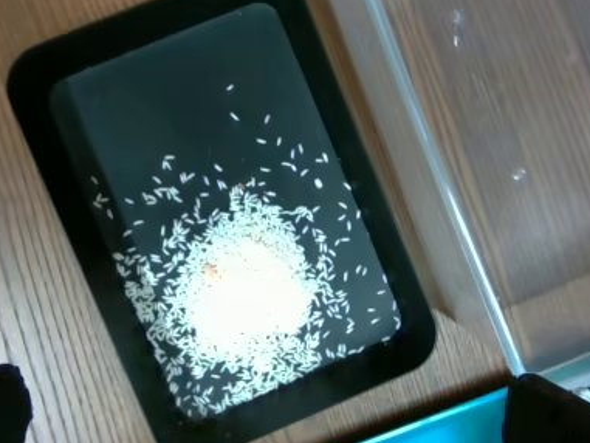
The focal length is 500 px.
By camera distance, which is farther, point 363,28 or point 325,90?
point 325,90

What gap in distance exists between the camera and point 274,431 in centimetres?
33.2

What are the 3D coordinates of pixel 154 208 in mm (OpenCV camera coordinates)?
(-95, -9, 334)

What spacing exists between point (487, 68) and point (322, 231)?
16.4cm

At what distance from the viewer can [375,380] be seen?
34.5 cm

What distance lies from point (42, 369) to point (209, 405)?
11.6 centimetres

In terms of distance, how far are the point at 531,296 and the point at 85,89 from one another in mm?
341

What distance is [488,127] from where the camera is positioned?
36.1 cm

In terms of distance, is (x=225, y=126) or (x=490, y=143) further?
(x=490, y=143)

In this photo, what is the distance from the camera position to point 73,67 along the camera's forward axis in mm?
319

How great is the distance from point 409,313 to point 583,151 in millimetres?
172

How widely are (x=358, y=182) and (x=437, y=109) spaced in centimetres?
7.7

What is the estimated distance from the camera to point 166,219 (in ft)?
1.099

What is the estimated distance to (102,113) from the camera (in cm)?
32.8

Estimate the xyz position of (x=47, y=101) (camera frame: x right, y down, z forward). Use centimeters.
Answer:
(-16.3, -7.9, 32.1)

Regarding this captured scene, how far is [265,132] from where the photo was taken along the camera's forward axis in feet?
1.116

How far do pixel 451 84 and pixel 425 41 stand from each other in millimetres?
35

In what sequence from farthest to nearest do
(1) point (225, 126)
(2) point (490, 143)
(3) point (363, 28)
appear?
1. (2) point (490, 143)
2. (1) point (225, 126)
3. (3) point (363, 28)

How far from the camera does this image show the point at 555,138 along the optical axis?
1.203ft

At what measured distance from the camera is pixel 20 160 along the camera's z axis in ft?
1.070

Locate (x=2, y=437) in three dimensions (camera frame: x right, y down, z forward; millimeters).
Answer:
(-51, 37, 84)

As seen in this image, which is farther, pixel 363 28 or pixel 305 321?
pixel 305 321

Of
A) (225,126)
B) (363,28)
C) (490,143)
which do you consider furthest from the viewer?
(490,143)
